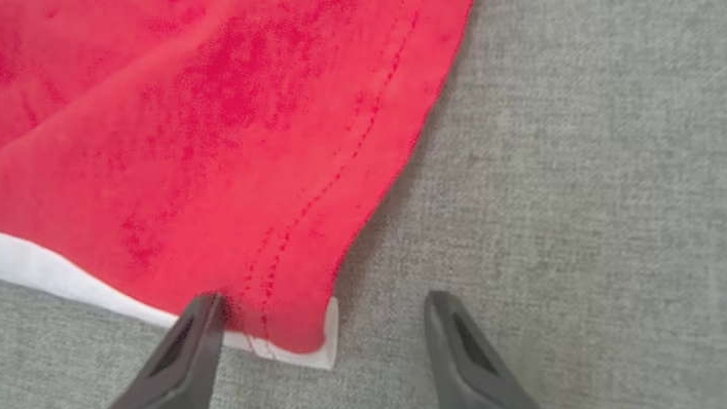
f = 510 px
Is the spot at pixel (295, 95) nearer to the camera than the spot at pixel (561, 408), or the other way round? spot at pixel (561, 408)
Could you estimate how far the spot at pixel (49, 182) is from the camera, in cm? 11.6
Compute the norm of the vector from the spot at pixel (295, 95) to the spot at pixel (561, 408). In cm, please. 8.4
Find the distance between the spot at pixel (350, 166) and the camera. In cm, please. 10.6
Depth to the spot at pixel (89, 371), please. In cm, please. 11.9
Distance of the spot at pixel (514, 172) from the lens, in cm? 10.5
